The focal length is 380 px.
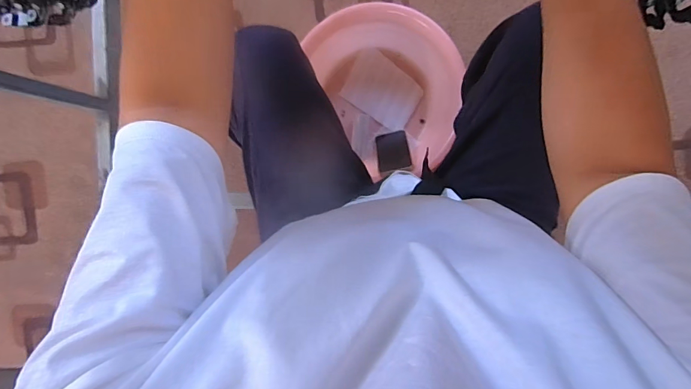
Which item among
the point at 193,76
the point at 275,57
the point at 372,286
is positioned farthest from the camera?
the point at 275,57

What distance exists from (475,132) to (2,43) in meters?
1.159

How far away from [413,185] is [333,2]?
2.031ft

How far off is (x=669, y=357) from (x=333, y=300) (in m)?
0.161

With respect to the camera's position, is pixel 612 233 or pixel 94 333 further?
pixel 612 233

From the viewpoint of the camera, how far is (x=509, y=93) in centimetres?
43.3

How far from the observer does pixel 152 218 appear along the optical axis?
0.694 feet

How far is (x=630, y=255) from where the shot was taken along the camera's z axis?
220mm

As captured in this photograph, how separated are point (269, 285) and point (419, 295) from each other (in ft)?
0.292

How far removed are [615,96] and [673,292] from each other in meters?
0.125

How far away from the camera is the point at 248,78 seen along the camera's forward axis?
453mm

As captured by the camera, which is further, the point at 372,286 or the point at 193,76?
the point at 193,76

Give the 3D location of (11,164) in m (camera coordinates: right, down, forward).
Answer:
(-0.866, -0.078, 0.986)

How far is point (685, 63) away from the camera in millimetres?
855

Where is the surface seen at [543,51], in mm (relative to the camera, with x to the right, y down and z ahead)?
(143, -103, 274)

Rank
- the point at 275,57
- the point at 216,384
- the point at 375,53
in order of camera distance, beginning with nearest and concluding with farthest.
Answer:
the point at 216,384
the point at 275,57
the point at 375,53

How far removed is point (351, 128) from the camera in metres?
0.871

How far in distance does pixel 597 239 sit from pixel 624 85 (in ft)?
0.326

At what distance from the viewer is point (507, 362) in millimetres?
179

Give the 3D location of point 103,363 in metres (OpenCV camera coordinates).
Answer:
(-0.106, 0.074, 0.166)

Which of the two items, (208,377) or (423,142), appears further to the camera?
(423,142)

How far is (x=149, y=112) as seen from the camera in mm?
256

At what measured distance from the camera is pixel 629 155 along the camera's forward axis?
0.846ft
